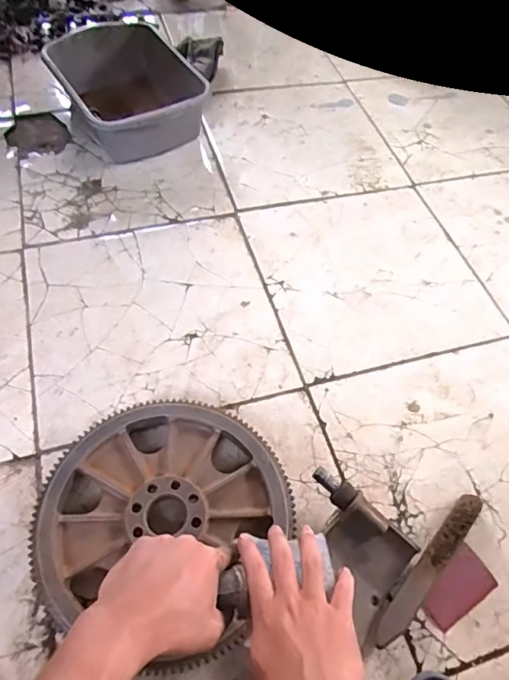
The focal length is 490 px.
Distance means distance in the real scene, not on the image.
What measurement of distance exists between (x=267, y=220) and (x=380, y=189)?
0.263 m

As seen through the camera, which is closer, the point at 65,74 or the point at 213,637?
the point at 213,637

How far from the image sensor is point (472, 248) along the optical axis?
979mm

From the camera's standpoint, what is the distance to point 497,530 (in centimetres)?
68.5

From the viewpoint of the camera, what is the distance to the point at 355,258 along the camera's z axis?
92.8 cm

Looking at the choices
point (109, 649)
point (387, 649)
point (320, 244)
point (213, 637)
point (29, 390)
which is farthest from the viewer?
point (320, 244)

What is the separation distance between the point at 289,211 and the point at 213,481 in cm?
56.7

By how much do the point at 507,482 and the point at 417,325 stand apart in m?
0.285

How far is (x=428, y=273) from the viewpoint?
3.037ft

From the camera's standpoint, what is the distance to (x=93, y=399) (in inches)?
29.41

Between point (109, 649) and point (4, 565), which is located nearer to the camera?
point (109, 649)

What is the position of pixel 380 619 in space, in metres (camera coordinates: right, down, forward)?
(0.155, 0.342, 0.606)

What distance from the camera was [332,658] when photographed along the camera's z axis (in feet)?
1.105

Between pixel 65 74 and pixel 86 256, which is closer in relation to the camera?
pixel 86 256

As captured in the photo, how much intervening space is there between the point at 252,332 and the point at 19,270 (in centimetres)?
42.6

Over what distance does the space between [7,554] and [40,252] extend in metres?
0.515

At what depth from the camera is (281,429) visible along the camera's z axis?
745 mm

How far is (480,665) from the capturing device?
0.600 metres

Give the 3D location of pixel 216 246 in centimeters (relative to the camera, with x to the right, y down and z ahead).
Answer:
(-7.3, -17.7, 93.6)

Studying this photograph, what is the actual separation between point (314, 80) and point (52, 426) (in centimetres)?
102.4

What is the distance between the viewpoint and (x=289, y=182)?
3.365ft

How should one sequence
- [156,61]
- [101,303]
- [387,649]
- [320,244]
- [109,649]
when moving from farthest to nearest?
[156,61]
[320,244]
[101,303]
[387,649]
[109,649]

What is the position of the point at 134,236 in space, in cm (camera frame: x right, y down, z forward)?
(-22.7, -19.6, 93.4)
